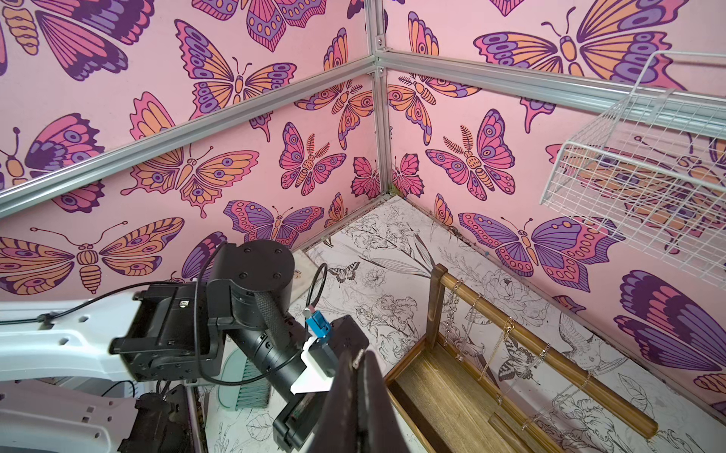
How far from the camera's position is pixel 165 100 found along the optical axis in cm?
48.3

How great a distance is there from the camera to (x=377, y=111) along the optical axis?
76.3cm

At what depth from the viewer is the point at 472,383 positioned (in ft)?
1.559

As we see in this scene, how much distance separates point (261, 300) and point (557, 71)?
20.32 inches

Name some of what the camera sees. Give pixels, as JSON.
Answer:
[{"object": "white wire basket", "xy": [636, 176]}]

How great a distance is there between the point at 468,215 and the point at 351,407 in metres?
0.692

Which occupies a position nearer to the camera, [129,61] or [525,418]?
[525,418]

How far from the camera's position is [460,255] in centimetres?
67.6

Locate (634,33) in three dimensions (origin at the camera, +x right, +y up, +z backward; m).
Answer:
(0.348, 0.220, -0.318)

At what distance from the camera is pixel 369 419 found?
66 millimetres

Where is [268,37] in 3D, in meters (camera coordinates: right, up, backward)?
(-0.183, 0.358, -0.530)

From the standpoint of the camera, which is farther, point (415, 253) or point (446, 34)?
point (415, 253)

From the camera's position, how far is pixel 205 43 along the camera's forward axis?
479mm

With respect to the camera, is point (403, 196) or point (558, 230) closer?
point (558, 230)

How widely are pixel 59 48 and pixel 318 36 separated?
17.38 inches

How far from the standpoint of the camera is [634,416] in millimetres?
233

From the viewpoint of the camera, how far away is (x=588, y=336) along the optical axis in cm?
50.1

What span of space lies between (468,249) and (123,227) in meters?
0.809
